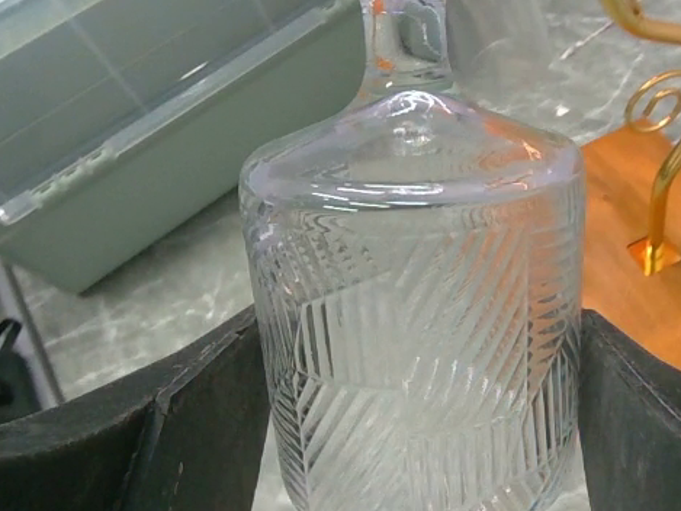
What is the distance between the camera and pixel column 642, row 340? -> It's 34.2 cm away.
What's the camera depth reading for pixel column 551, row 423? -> The camera is 11.6 cm from pixel column 551, row 423.
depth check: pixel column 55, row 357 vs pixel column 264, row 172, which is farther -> It's pixel column 55, row 357.
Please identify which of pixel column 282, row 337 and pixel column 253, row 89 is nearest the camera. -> Should be pixel column 282, row 337.
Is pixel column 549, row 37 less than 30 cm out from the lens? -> no
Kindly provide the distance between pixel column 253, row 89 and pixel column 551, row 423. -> Straight line: 42.5 cm.
